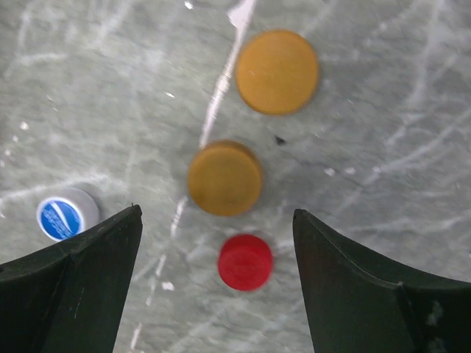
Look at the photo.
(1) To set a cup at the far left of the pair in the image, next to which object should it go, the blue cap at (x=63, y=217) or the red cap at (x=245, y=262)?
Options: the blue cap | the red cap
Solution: the blue cap
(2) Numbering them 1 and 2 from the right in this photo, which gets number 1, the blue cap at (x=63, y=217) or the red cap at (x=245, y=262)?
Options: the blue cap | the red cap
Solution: the red cap
